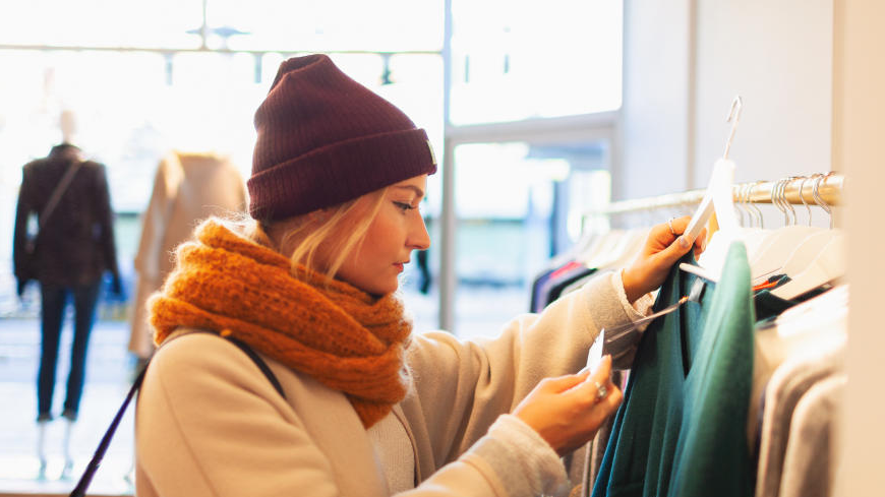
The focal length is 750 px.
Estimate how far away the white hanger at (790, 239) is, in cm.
92.4
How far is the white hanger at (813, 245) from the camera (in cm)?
82.7
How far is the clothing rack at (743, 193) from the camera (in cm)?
89.0
